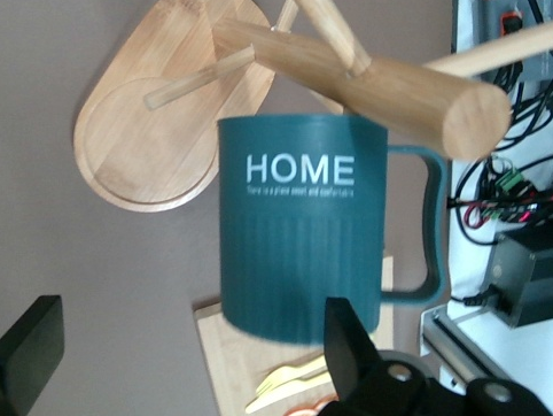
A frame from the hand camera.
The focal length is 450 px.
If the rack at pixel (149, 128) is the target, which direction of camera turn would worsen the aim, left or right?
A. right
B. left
A

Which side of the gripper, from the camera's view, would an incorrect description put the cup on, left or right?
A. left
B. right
A

